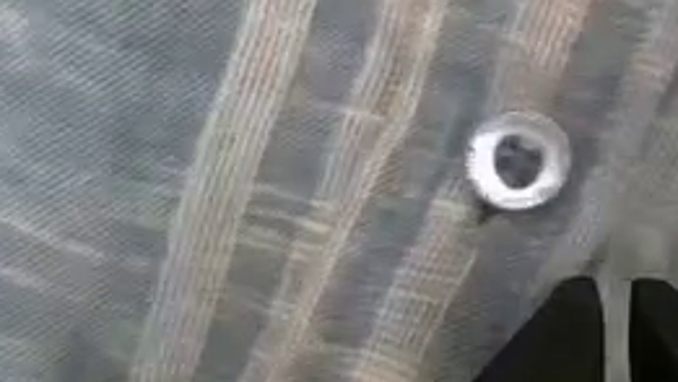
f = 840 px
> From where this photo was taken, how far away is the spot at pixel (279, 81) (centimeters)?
The camera is 10.9 centimeters from the spot at pixel (279, 81).
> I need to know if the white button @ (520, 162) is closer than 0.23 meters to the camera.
yes
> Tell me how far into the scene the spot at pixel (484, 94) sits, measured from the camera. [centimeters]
Close to 10.6 centimeters.
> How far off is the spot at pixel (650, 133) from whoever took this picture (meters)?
The depth is 0.103 meters.
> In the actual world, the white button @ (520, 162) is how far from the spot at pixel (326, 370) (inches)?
Roughly 1.5 inches.
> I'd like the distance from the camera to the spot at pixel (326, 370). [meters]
0.116 meters from the camera.
